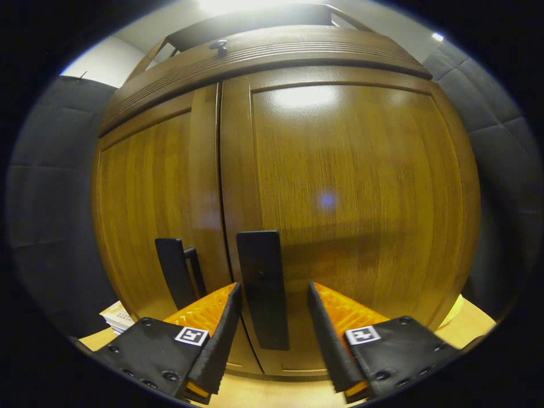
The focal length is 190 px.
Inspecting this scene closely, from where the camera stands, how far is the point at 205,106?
160mm

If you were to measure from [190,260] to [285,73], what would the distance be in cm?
23.2

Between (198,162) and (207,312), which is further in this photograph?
(198,162)

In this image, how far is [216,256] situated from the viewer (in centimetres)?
16.3

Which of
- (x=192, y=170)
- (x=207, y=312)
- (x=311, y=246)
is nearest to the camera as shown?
(x=207, y=312)

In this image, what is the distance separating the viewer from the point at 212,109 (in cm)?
15.9

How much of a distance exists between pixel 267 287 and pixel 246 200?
81mm

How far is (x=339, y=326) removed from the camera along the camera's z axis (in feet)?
0.235

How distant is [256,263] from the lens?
0.125m

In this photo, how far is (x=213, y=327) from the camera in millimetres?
73

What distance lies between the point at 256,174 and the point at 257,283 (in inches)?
3.89

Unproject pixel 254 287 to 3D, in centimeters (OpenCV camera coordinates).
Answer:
(-1.4, 7.2, 12.5)

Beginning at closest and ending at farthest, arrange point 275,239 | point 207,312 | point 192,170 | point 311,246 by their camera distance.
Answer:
1. point 207,312
2. point 275,239
3. point 311,246
4. point 192,170

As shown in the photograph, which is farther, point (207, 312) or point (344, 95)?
point (344, 95)

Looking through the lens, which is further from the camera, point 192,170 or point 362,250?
point 192,170

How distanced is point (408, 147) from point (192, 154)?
204 millimetres

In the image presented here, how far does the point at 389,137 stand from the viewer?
126 millimetres

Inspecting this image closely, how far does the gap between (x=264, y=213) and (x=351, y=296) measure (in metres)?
0.120

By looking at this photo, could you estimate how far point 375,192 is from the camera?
131 millimetres

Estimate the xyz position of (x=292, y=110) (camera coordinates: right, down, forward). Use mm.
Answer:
(18, -94, 142)

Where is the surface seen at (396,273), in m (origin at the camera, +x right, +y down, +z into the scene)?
(0.115, 0.073, 0.128)

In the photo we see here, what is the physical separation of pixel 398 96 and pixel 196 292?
0.987 ft

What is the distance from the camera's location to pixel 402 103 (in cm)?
11.9
